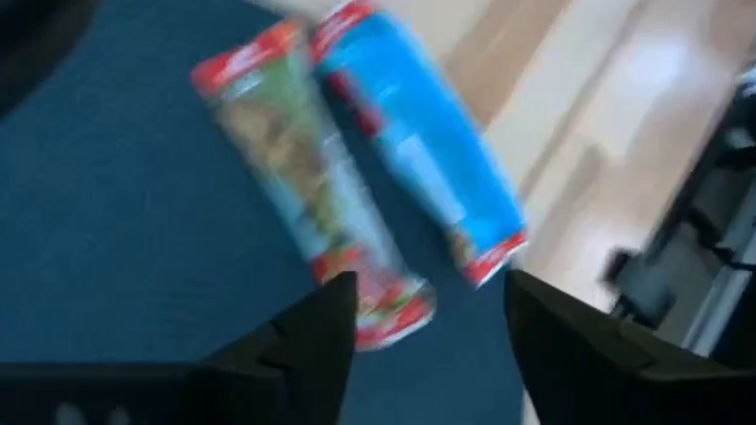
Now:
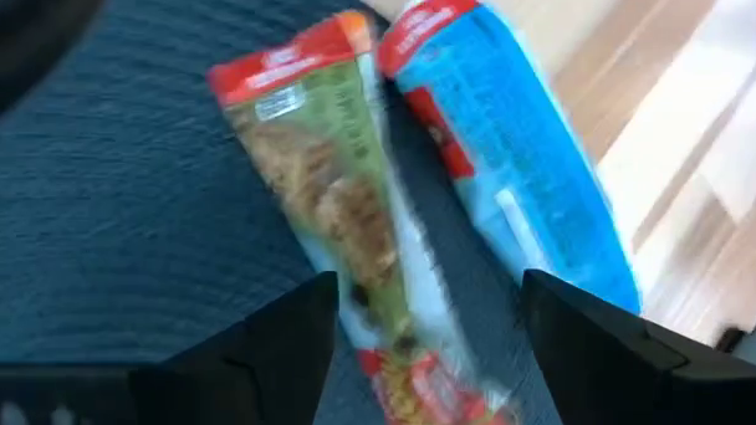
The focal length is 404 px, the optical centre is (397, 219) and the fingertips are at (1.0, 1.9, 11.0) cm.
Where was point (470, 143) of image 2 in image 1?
[376, 110]
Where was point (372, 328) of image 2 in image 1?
[320, 234]
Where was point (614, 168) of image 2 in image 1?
[502, 127]
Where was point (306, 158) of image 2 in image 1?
[265, 123]
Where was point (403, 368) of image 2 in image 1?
[339, 256]
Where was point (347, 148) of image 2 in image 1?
[293, 114]
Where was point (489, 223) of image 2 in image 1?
[398, 168]
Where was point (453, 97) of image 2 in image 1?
[363, 76]
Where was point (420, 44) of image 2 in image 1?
[336, 39]
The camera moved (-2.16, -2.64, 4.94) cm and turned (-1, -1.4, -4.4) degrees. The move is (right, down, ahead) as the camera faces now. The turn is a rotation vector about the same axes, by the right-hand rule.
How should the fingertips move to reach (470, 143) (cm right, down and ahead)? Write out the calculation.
In image 1: (376, 110)
Lens distortion: small
With the camera's turn undone = (376, 110) rotated by (1, 1.4, 4.4) degrees = (395, 102)
Shift in x = 395 - 470 = -75 px
Pixels from centre = 395 - 397 = -2 px
Depth = (focal length × move right - pixels from centre × move ahead) / shift = (404 × (-2.16) - (-2) × 4.94) / (-75) = (-872.64 - (-9.88)) / (-75) = -862.76 / (-75) = 11.5 cm
Right of the camera = (x - centre x) × depth / focal length = (470 - 397) × 11.5 / 404 = 2.1 cm
Down from the camera = (y - centre y) × depth / focal length = (143 - 219) × 11.5 / 404 = -2.2 cm
From the fingertips = (right, down, depth) - fingertips = (2.1, -2.2, 11.5) - (1.0, 1.9, 11.0) = (1.1, -4.1, 0.5) cm
Between the fingers? no
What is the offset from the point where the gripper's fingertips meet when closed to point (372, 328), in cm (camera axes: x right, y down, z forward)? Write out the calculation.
In image 1: (320, 234)
Lens distortion: small
With the camera's turn undone = (320, 234) rotated by (1, 1.4, 4.4) degrees = (330, 221)
Shift in y = 221 - 328 = -107 px
Pixels from centre = 221 - 219 = 2 px
Depth = (focal length × move down - pixels from centre × move ahead) / shift = (404 × (-2.64) - 2 × 4.94) / (-107) = (-1066.56 - 9.88) / (-107) = -1076.44 / (-107) = 10.1 cm
Right of the camera = (x - centre x) × depth / focal length = (372 - 397) × 10.1 / 404 = -0.6 cm
Down from the camera = (y - centre y) × depth / focal length = (328 - 219) × 10.1 / 404 = 2.7 cm
From the fingertips = (right, down, depth) - fingertips = (-0.6, 2.7, 10.1) - (1.0, 1.9, 11.0) = (-1.6, 0.8, -0.9) cm
Between the fingers? yes
